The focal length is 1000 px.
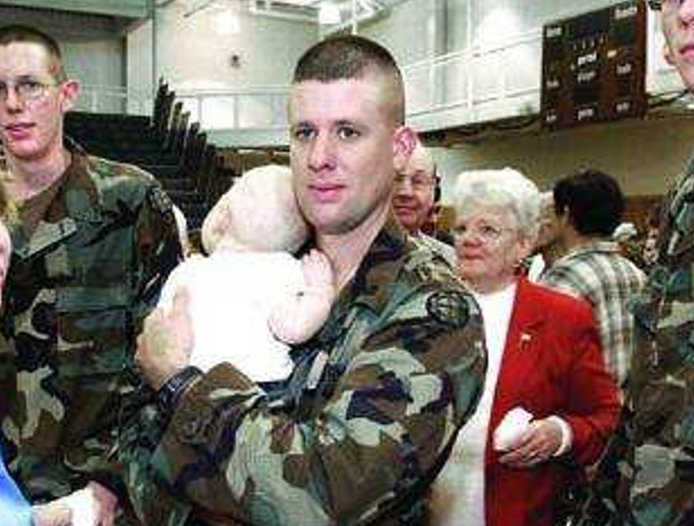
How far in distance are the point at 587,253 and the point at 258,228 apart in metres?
2.02

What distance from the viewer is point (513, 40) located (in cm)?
1343

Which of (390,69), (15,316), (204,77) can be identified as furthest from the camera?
(204,77)

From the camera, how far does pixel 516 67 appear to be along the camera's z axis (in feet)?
54.8

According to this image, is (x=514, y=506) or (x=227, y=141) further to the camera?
(x=227, y=141)

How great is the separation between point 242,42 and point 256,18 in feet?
2.01

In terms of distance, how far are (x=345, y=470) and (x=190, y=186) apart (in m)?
11.9

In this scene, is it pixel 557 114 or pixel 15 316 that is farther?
pixel 557 114

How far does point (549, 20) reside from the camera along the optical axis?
16224 millimetres

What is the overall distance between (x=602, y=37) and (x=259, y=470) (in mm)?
11718

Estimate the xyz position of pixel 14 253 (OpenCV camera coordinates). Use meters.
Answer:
(-0.86, -0.02, 2.56)

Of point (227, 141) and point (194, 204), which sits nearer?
point (194, 204)

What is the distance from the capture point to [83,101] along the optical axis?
2017 cm

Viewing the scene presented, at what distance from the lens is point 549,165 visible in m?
15.6

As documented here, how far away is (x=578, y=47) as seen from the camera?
41.4 ft

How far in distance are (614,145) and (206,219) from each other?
1317 cm

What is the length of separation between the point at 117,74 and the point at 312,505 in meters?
20.6

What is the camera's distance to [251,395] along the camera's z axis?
1.52 meters

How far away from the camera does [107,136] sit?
15479 millimetres

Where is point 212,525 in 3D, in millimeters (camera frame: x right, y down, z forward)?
(-216, 423, 1589)

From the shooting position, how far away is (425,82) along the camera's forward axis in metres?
17.9

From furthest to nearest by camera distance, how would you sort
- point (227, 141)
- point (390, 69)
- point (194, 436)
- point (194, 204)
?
point (227, 141)
point (194, 204)
point (390, 69)
point (194, 436)

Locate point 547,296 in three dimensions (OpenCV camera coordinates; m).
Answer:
(0.60, 0.10, 2.99)
